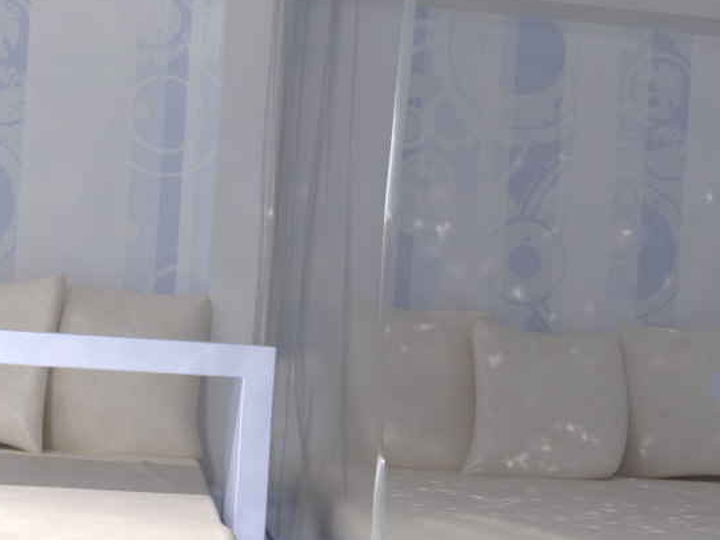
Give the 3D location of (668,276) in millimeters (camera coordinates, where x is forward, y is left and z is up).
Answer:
(4083, -1048, -26)

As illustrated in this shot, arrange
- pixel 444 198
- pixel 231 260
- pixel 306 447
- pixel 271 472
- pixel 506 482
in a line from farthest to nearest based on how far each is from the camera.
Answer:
pixel 444 198
pixel 231 260
pixel 506 482
pixel 271 472
pixel 306 447

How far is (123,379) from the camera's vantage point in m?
3.39

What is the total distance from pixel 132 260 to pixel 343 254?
72.4 inches

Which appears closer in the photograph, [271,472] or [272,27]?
[271,472]

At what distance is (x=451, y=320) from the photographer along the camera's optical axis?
371cm

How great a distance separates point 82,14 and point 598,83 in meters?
1.71

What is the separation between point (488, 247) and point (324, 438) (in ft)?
6.55

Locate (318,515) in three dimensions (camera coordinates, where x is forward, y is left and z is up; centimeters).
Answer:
(196, 7, -41)

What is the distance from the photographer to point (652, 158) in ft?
13.4

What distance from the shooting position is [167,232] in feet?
12.4

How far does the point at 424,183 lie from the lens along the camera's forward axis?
395 centimetres

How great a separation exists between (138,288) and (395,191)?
2243 millimetres

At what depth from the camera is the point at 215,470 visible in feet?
11.7

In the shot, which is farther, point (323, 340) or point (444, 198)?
point (444, 198)

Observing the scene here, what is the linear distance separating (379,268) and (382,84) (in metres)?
0.28

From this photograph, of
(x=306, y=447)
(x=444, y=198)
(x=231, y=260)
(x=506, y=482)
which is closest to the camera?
(x=306, y=447)

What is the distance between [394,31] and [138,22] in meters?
2.25

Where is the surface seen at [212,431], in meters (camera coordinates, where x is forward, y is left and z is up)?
(3.58, 0.45, -0.49)

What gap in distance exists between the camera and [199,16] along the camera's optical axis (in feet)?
12.6

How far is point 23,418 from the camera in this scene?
323 cm

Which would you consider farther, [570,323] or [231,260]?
[570,323]

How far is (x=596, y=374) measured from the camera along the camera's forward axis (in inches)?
143
